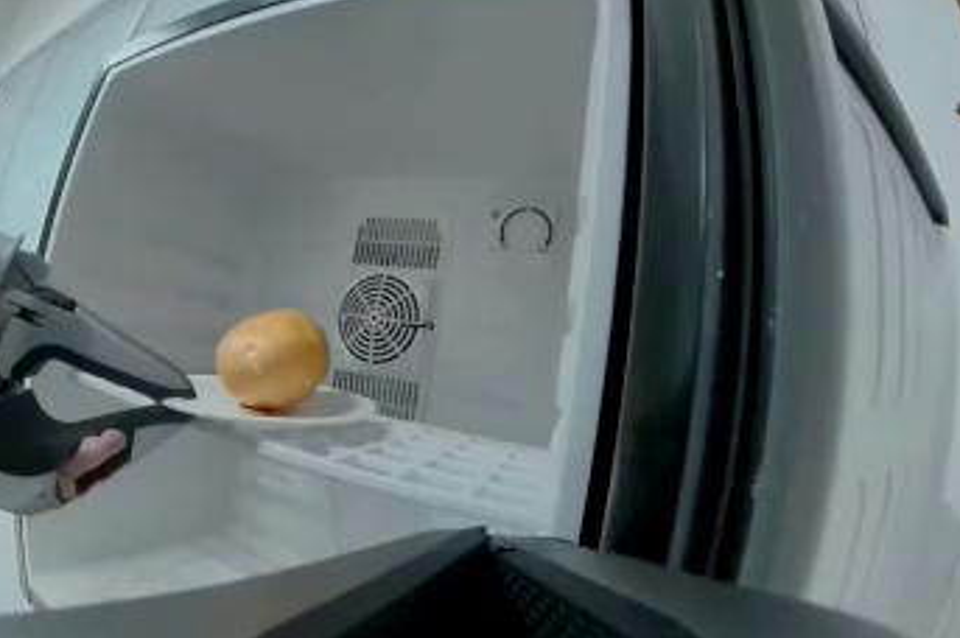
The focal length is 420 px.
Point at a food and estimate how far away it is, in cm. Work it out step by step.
Position in the image: (272, 356)
Opposite edges: (225, 384), (323, 335)
Apparent size = sqrt((323 - 225)**2 + (384 - 335)**2) = 110 px
Physical size ~ 6.4 cm
Distance = focal length * physical size / apparent size = 420 * 6.4 / 110 = 24.4 cm
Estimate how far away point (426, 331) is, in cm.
36.1
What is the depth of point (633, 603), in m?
0.067
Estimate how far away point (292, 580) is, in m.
0.073
